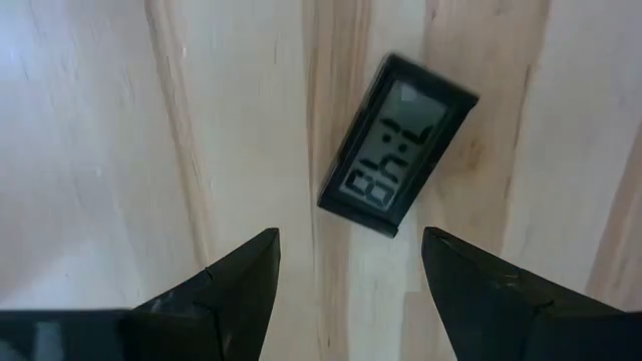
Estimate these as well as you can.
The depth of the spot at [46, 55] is twelve centimetres.
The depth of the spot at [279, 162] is fourteen centimetres.
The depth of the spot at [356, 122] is twelve centimetres.
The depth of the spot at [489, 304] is seven centimetres.
